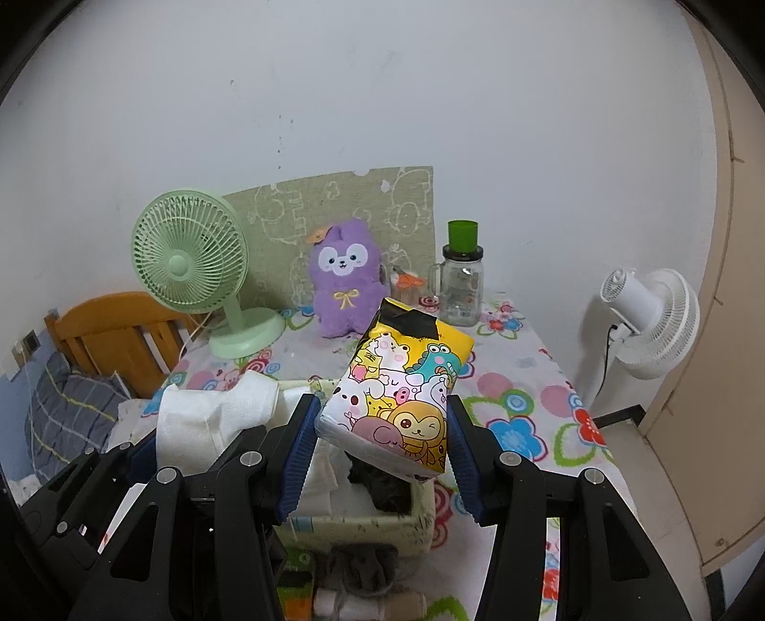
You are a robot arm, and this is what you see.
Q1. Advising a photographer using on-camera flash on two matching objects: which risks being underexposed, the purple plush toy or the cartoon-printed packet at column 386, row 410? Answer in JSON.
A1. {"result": "the purple plush toy"}

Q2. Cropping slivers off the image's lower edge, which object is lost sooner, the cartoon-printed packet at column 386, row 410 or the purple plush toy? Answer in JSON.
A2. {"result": "the cartoon-printed packet"}

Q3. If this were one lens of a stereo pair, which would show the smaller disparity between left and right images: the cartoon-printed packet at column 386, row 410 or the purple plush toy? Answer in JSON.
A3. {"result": "the purple plush toy"}

